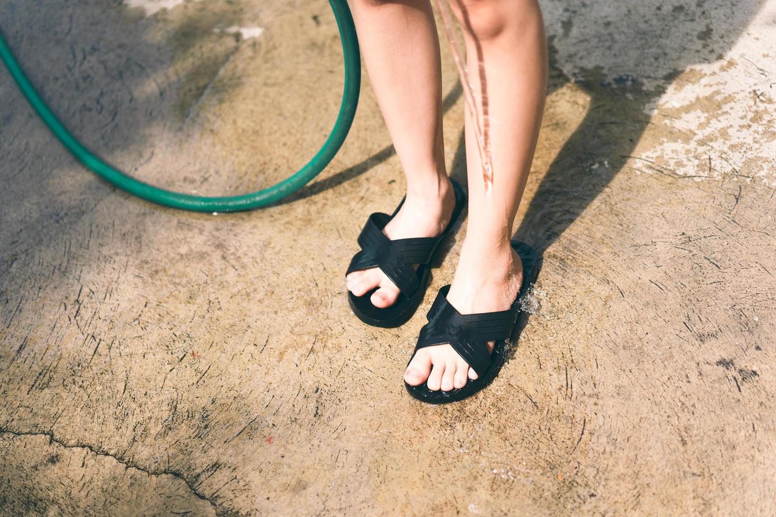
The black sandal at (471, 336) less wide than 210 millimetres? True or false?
True.
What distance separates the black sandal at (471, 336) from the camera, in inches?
32.9 inches.
